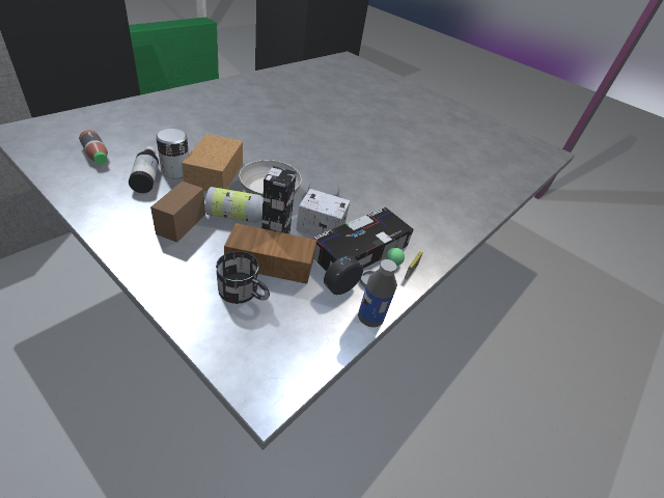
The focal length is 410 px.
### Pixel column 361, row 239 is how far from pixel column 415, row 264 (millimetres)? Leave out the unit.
135

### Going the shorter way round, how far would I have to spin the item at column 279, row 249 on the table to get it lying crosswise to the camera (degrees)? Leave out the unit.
8

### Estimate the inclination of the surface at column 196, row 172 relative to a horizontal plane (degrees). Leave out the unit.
90

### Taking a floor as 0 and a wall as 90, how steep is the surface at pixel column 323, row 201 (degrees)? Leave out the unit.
0

